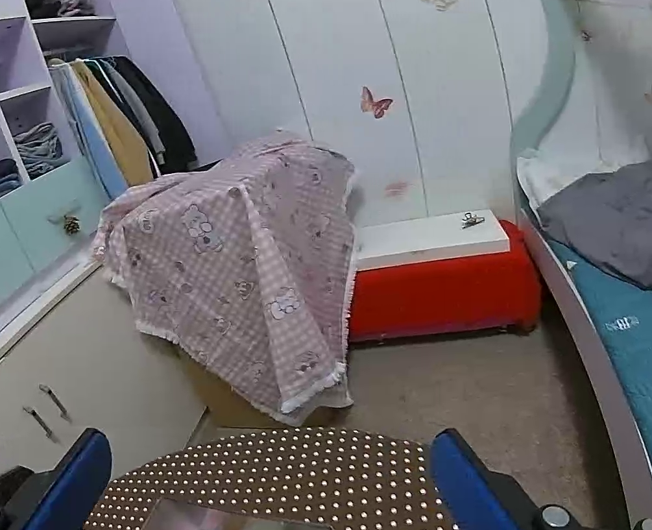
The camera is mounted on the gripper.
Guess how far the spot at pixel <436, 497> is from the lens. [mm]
267 millimeters
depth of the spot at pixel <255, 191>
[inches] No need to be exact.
37 inches
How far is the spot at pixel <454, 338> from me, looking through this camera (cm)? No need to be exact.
147 centimeters
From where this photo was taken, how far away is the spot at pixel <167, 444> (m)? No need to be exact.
1.10 meters
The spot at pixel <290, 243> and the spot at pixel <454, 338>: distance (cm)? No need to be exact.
81 centimeters
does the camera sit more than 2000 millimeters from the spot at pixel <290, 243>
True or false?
false
